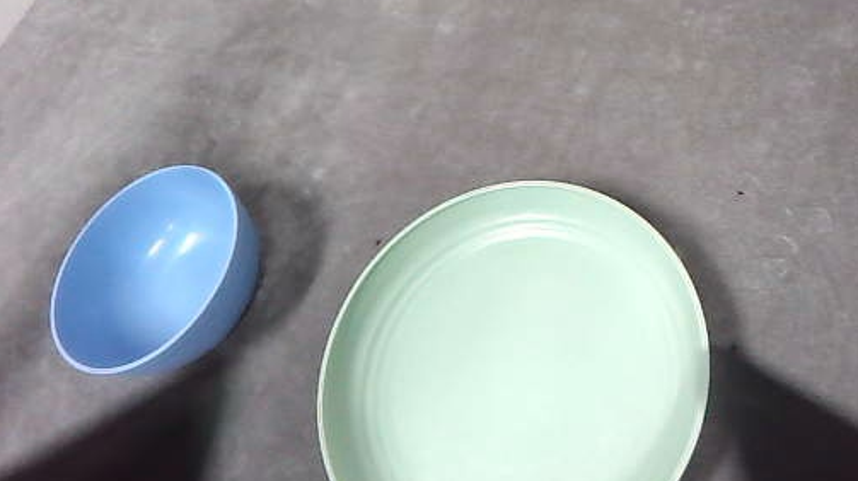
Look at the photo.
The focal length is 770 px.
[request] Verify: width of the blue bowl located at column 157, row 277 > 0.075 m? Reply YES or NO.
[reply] YES
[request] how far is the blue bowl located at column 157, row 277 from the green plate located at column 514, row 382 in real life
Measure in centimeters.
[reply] 26.2 cm
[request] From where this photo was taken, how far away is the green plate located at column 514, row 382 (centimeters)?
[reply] 38.4 cm
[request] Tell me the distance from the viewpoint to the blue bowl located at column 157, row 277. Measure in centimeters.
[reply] 50.8 cm
